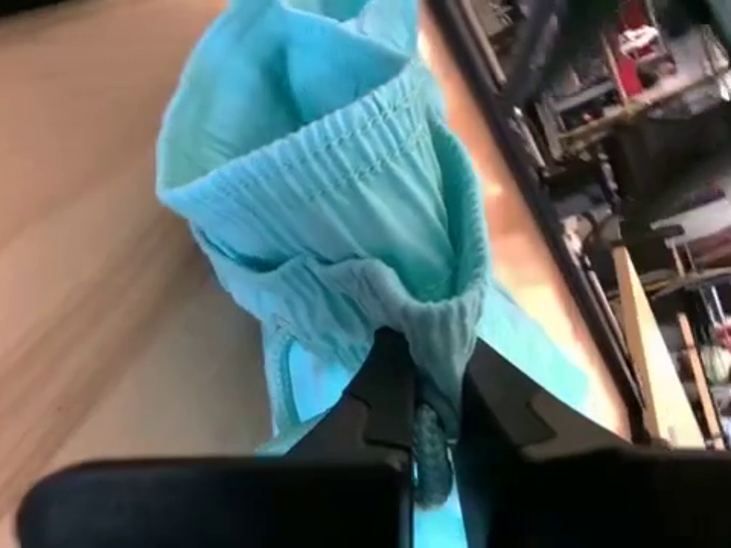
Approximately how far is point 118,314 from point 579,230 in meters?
0.581

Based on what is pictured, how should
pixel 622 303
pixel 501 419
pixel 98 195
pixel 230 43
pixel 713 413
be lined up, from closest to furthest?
pixel 501 419, pixel 230 43, pixel 98 195, pixel 622 303, pixel 713 413

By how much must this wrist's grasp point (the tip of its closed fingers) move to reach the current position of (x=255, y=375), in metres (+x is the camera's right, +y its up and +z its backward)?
(-0.053, -0.018, -0.072)

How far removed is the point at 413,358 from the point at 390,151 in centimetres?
4.2

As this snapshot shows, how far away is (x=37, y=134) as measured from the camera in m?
0.142

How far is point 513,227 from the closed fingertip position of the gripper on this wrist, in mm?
440

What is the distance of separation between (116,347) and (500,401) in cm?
11.6

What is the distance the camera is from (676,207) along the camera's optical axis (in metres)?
0.220

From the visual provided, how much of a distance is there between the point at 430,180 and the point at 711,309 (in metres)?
4.282

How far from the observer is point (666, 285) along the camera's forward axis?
3.694 meters

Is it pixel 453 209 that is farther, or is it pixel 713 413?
pixel 713 413

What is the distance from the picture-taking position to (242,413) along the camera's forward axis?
0.564 ft

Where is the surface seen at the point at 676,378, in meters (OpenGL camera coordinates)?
(0.795, -0.266, -1.238)

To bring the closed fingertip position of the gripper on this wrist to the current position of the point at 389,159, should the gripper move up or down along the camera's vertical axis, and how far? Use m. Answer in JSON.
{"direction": "up", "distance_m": 0.042}

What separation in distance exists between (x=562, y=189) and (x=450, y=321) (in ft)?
1.866

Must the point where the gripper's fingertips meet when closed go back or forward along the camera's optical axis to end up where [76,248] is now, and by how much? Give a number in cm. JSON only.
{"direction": "forward", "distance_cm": 3.3}

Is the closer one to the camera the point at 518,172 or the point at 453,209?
the point at 453,209

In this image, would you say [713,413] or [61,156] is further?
[713,413]

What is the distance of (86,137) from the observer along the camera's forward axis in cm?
15.4

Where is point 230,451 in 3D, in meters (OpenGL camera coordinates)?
(-0.044, -0.058, -0.163)

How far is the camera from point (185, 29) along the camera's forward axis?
0.204 m

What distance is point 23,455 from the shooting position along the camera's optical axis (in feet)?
0.385

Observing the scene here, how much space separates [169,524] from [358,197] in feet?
0.242

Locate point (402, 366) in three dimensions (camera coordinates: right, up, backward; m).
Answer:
(0.006, -0.016, -0.084)

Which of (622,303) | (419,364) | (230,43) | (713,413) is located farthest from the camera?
(713,413)

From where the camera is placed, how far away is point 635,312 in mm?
958

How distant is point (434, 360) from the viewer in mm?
86
